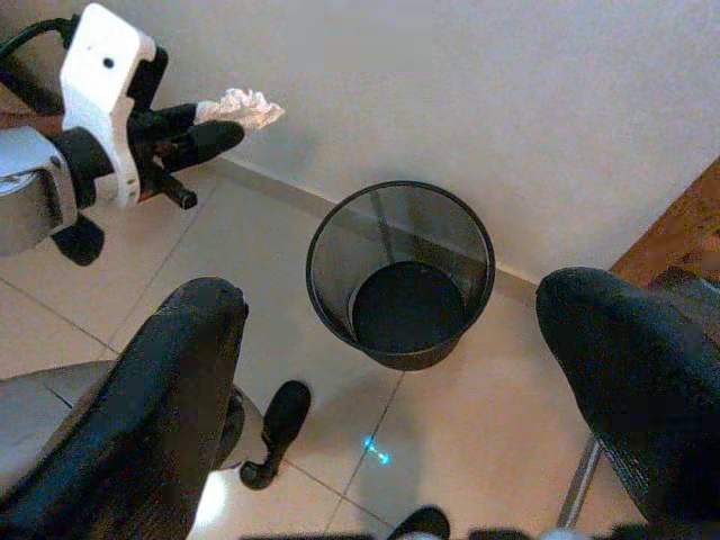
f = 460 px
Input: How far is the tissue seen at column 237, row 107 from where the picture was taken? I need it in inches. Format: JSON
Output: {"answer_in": 13.8}
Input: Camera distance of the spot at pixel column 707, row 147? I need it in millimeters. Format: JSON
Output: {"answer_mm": 388}
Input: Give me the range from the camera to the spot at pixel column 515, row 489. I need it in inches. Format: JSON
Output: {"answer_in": 26.8}
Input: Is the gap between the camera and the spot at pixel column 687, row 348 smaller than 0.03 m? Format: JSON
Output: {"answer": false}
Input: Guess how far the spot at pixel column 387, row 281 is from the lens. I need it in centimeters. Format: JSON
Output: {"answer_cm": 82.6}
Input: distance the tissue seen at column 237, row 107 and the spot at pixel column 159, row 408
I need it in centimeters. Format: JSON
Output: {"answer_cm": 32.8}
